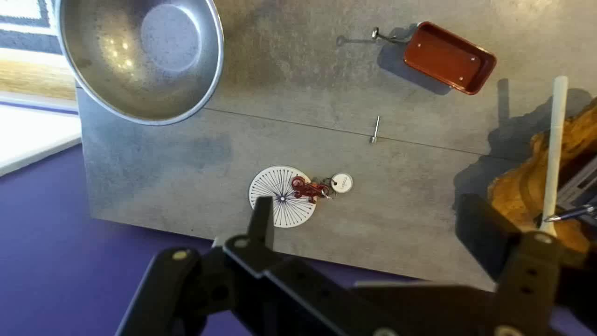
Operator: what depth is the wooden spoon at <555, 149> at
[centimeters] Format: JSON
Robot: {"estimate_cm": 38.3}
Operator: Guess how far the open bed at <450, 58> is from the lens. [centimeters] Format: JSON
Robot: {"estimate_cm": 40.8}
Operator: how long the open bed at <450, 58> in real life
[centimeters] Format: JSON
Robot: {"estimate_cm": 9.9}
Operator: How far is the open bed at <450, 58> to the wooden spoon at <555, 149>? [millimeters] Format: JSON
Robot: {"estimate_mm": 154}
